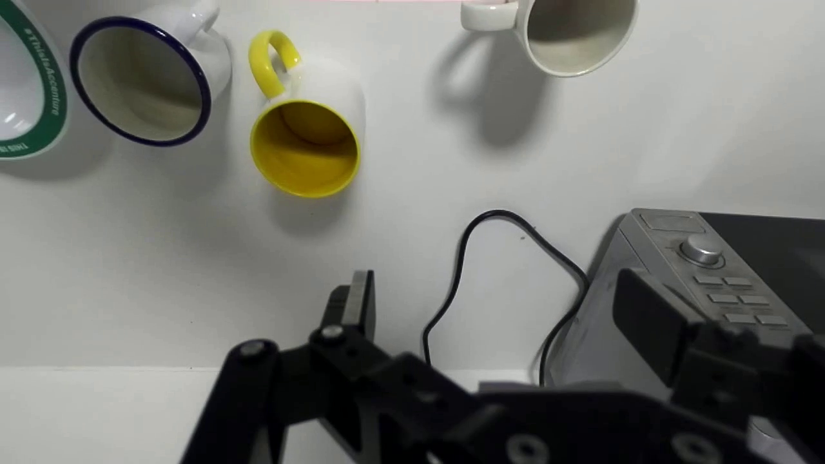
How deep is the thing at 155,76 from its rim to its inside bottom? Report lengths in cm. Approximately 7.5 cm.
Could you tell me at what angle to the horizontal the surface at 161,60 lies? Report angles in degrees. Approximately 8 degrees.
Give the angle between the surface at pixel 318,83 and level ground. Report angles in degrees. Approximately 90 degrees.
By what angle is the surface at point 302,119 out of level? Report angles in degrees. Approximately 8 degrees.
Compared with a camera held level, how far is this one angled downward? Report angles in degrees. Approximately 53 degrees.
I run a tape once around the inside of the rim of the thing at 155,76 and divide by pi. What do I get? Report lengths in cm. Approximately 8.2 cm.
